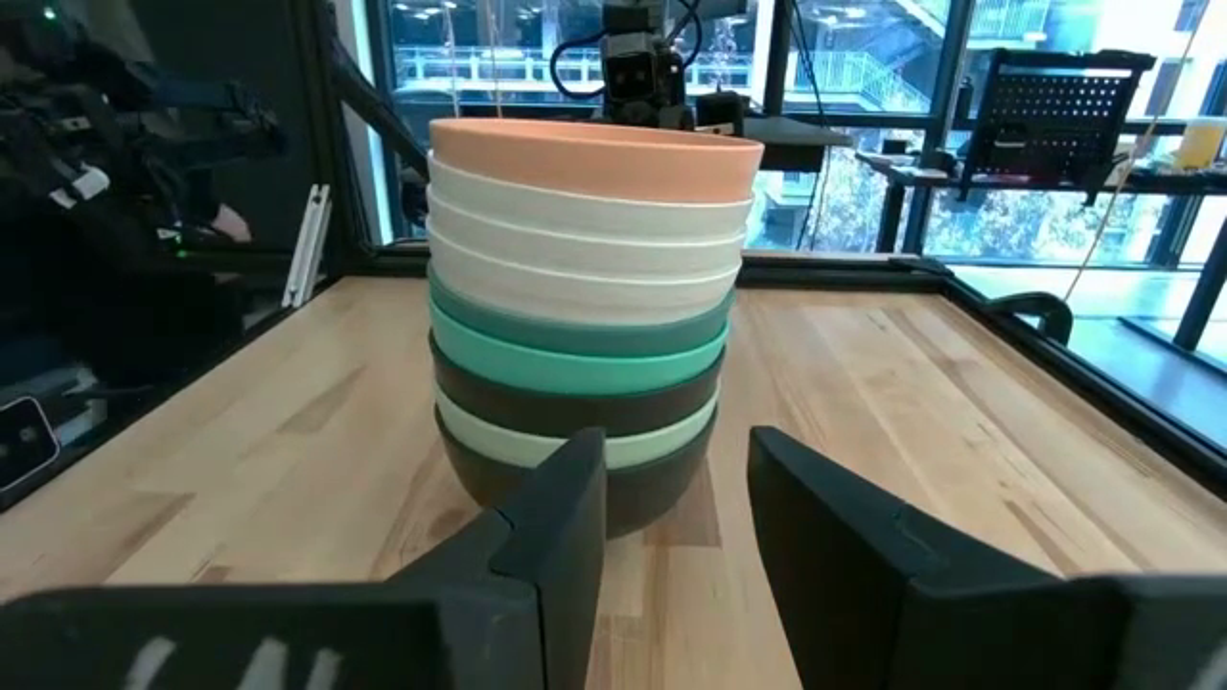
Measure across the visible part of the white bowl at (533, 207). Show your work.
Actual span ≈ 12.6 cm
Opposite edges: (432, 186), (742, 227)
Span in pixels = √((742 - 432)² + (227 - 186)²) = 313 px
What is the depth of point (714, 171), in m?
0.23
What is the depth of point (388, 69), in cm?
356.1
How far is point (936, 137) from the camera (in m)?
3.72
